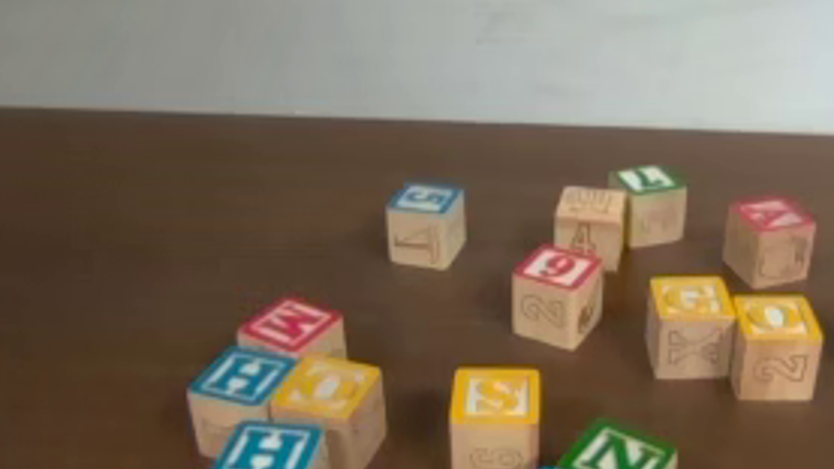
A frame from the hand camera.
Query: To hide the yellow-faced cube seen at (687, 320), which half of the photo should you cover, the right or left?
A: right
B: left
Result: A: right
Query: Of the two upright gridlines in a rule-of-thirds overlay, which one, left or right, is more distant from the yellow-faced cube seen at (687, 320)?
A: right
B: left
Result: B: left
